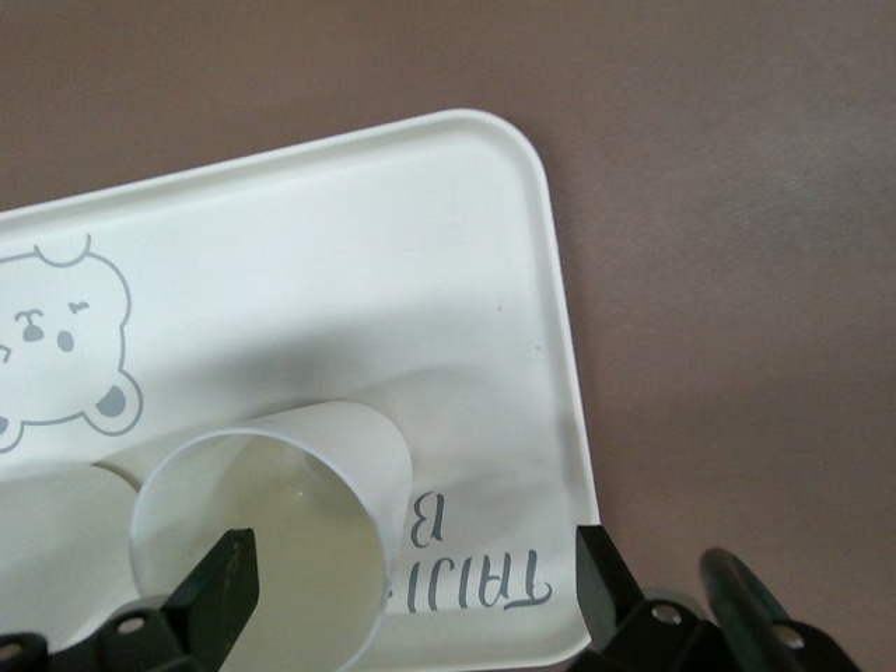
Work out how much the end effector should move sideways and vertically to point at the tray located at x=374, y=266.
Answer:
Move 20mm left and 82mm up to align with the tray.
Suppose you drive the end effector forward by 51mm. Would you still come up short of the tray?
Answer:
Yes
